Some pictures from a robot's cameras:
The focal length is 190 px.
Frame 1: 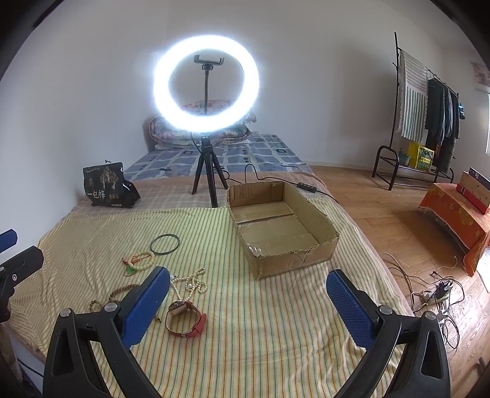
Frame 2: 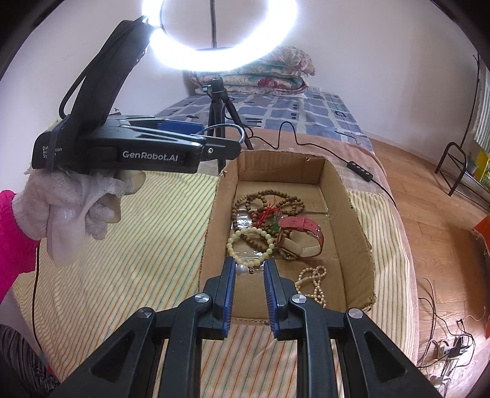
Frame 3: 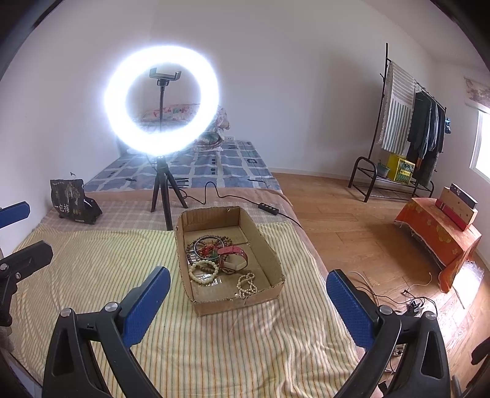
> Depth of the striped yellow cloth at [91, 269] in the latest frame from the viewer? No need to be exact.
Judging by eye, the striped yellow cloth at [91, 269] in the latest frame is 32 cm from the camera.
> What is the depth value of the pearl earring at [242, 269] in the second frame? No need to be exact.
The camera is separated from the pearl earring at [242, 269] in the second frame by 23 cm.
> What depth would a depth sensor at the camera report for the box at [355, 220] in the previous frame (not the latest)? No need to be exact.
Seen from the camera, the box at [355, 220] in the previous frame (not the latest) lies at a depth of 21 cm.
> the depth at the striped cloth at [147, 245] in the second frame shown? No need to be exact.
In camera coordinates, the striped cloth at [147, 245] in the second frame shown has a depth of 26 cm.
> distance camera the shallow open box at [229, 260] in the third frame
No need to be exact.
The depth of the shallow open box at [229, 260] in the third frame is 38 cm.
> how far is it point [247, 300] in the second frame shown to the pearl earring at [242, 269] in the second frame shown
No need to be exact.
The distance from point [247, 300] in the second frame shown to the pearl earring at [242, 269] in the second frame shown is 4 cm.
